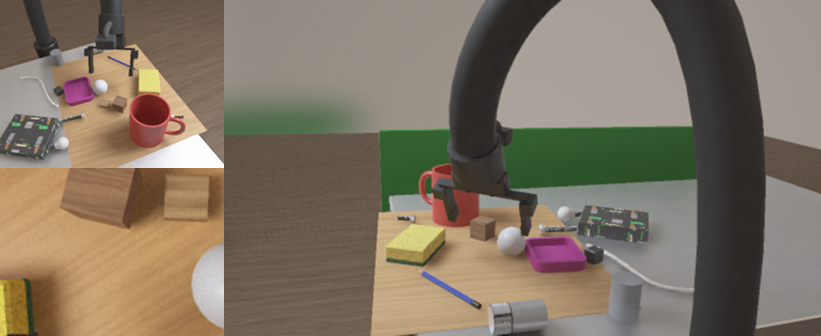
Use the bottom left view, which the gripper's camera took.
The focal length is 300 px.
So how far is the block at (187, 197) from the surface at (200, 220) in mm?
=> 14 mm
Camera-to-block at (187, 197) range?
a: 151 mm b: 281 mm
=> a
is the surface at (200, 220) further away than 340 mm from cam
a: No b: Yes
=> a
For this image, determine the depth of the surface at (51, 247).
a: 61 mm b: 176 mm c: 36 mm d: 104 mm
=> b
